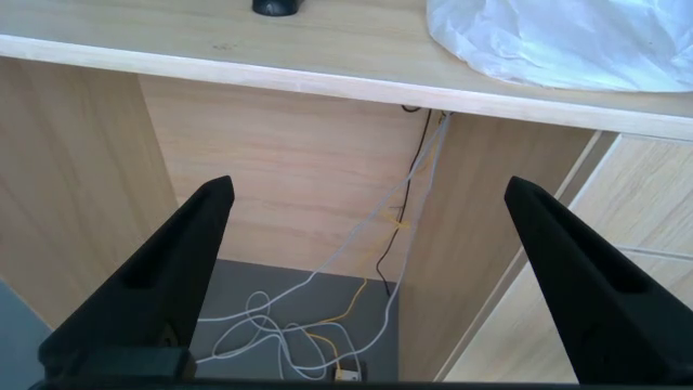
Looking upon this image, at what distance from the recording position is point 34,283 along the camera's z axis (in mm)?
643

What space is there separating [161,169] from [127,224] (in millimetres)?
185

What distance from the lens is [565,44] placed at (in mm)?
257

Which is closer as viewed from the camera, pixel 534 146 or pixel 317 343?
pixel 534 146

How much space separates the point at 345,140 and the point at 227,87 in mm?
299

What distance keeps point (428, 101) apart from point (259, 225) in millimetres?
939

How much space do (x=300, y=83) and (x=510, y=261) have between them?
32.7 cm

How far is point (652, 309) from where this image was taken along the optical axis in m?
0.07

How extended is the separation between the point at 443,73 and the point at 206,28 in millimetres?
215

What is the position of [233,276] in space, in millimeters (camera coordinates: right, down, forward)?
(-385, 270, 1214)

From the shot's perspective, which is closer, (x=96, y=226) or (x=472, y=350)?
(x=472, y=350)

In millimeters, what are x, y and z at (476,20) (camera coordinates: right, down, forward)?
(107, -145, 290)

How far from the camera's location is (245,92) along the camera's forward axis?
2.692 ft

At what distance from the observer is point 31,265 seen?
635 millimetres

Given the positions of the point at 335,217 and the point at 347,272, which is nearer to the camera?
the point at 335,217

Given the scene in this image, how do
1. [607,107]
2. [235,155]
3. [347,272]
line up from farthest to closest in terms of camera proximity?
[347,272] > [235,155] > [607,107]

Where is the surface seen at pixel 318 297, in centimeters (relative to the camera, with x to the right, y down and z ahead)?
(-9.0, 32.9, 117.4)

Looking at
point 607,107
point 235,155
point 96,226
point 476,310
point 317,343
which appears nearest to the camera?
point 607,107

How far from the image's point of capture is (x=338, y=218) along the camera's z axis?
1.06 meters

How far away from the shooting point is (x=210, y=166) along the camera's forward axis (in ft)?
3.21

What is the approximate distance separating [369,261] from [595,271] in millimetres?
1110

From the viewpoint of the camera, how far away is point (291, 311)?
44.97 inches

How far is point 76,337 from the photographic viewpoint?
0.215 ft
